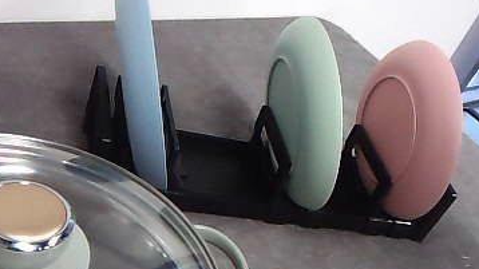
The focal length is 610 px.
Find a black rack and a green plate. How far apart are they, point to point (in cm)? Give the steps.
Black rack: at (218, 175), depth ≈ 67.5 cm
Green plate: at (305, 93), depth ≈ 56.6 cm
Gap in the image plane ≈ 11.5 cm
Depth gap = 67.5 − 56.6 = 10.9 cm
Total distance = √(gap in the image plane² + depth gap²) = √(11.5² + 10.9²) = 15.8 cm
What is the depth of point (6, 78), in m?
0.673
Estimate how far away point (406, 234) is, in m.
0.730
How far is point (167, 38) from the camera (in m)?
0.880
